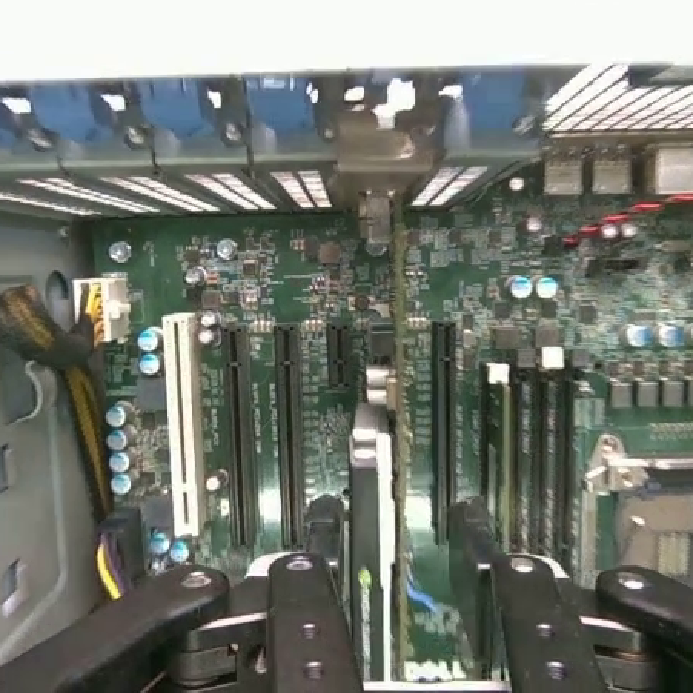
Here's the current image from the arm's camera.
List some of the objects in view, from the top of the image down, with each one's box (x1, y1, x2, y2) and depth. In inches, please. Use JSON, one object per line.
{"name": "white expansion slot", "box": [161, 313, 206, 536], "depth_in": 8.9}
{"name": "black RAM slot", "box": [432, 323, 456, 544], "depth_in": 9.1}
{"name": "black RAM slot", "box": [274, 324, 306, 549], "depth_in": 9.2}
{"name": "black RAM slot", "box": [326, 324, 350, 389], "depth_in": 9.1}
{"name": "blue capacitor", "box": [656, 324, 684, 347], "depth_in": 9.2}
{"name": "blue capacitor", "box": [621, 324, 652, 347], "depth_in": 9.2}
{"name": "black RAM slot", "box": [224, 326, 258, 547], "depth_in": 9.6}
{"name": "blue capacitor", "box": [137, 327, 161, 353], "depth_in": 9.1}
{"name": "blue capacitor", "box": [138, 353, 161, 376], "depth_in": 9.2}
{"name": "black RAM slot", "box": [552, 369, 576, 576], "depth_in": 9.5}
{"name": "black RAM slot", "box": [527, 370, 549, 555], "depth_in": 9.6}
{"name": "blue capacitor", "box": [109, 452, 131, 473], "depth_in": 9.3}
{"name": "blue capacitor", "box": [111, 473, 132, 496], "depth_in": 9.3}
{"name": "blue capacitor", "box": [149, 532, 171, 555], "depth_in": 9.5}
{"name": "blue capacitor", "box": [169, 539, 191, 564], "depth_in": 9.5}

